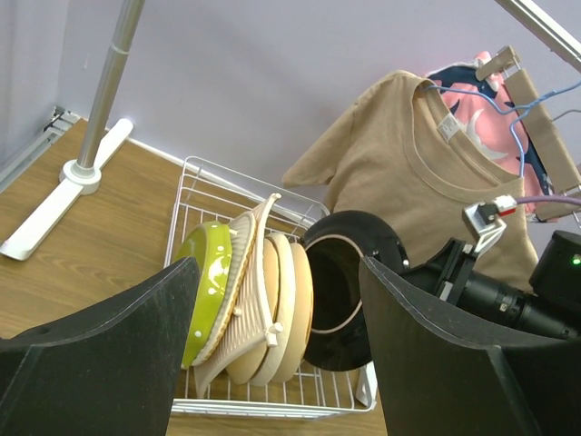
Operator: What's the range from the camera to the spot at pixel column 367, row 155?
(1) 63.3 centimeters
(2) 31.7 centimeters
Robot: 1
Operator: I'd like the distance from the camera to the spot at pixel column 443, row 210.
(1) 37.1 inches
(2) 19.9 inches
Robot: 2
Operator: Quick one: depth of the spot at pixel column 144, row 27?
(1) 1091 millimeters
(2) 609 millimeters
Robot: 2
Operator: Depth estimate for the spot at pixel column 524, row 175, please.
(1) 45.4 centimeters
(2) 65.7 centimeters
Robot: 1
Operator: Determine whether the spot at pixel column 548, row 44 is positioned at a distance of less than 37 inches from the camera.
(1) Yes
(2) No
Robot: 1
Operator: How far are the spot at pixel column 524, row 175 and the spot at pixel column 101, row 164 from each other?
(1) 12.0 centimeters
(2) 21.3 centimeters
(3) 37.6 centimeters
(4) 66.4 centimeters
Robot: 4
